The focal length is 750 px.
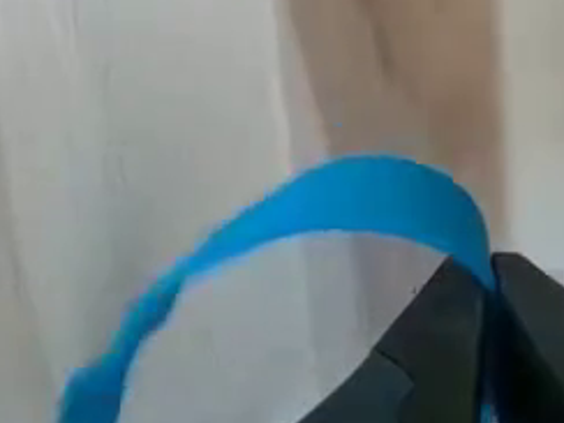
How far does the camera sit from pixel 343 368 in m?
0.171

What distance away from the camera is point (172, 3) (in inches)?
6.02

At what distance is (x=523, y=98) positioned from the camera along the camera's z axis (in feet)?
0.461

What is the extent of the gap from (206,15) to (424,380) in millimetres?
104

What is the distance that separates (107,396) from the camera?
0.189m

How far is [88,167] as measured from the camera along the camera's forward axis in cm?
17.0

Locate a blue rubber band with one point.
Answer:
[336, 209]

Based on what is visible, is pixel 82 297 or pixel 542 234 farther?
pixel 82 297

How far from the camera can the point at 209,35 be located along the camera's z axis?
0.502 ft

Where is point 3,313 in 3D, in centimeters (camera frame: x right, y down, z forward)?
(-6.2, 2.3, 18.8)

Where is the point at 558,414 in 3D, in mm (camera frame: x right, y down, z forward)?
(25, 19, 67)

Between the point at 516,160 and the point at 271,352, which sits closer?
the point at 516,160

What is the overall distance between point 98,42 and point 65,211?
3.9cm

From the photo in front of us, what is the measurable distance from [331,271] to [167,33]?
0.196ft

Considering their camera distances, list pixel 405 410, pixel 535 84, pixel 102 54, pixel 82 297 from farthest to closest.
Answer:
pixel 82 297 > pixel 102 54 > pixel 535 84 > pixel 405 410

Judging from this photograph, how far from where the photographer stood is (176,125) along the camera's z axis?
161 mm

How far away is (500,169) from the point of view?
0.481 feet

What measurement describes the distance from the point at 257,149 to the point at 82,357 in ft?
0.223
